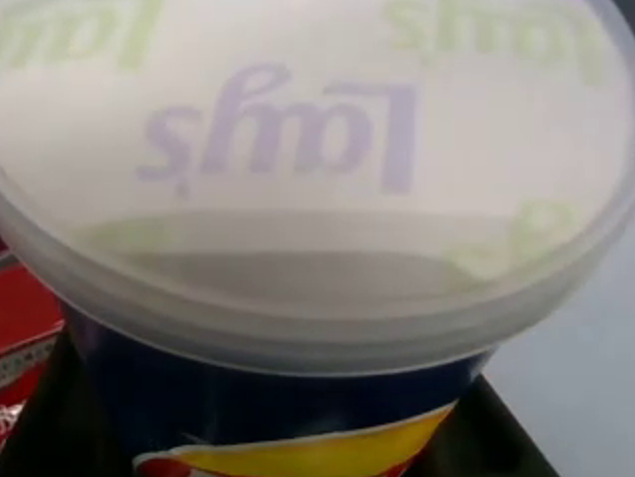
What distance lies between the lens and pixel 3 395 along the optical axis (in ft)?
2.03

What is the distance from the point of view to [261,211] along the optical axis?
0.05m

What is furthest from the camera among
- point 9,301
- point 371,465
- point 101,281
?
point 9,301

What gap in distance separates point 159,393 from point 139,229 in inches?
0.71

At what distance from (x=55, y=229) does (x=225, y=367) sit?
18 millimetres

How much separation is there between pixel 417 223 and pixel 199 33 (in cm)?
2.8

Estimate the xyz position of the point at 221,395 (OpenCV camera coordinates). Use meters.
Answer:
(-0.009, 0.014, 0.058)

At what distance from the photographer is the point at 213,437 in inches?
2.55

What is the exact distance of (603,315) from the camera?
5.390 feet

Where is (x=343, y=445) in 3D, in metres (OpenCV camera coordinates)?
(0.003, 0.021, 0.067)

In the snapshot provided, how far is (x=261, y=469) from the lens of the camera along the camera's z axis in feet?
0.23

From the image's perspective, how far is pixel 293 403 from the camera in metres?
0.06

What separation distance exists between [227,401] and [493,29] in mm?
44

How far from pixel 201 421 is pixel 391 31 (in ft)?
0.14

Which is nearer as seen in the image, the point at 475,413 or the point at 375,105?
the point at 375,105

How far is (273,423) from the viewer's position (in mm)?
62

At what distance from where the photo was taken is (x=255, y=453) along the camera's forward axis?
0.218 feet

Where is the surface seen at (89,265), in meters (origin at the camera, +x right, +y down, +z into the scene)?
(-0.018, 0.002, 0.051)

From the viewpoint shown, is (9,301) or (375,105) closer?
(375,105)

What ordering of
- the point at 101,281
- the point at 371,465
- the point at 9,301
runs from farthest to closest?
the point at 9,301, the point at 371,465, the point at 101,281

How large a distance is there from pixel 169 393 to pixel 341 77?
3.4 centimetres

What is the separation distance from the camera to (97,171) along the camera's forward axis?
0.178 ft

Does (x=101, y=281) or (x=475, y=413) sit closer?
(x=101, y=281)
